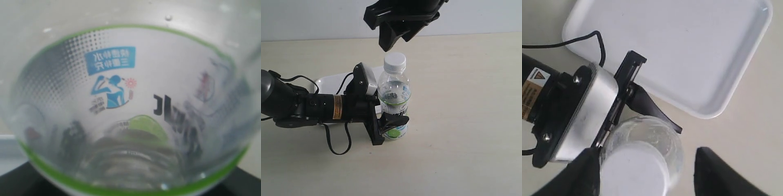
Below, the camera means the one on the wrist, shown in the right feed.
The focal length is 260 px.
[request] The gripper should point straight at the tray near (672,37). How far must it move in each in-plane direction?
A. left by 4 cm, down by 2 cm
B. left by 4 cm, up by 2 cm
C. right by 4 cm, down by 2 cm
D. right by 4 cm, up by 2 cm
[reply] D
[request] alignment move for the cap near (633,178)? A rough figure will do.
[reply] Left by 1 cm, down by 2 cm.
[request] Distance from the jaw tips to the cap near (633,178) along the approach axis?
A. 3 cm
B. 2 cm
[reply] B
[request] Does the TCP fall short of the tray near (672,37) after 40 cm along its heading?
A. No
B. Yes
[reply] A
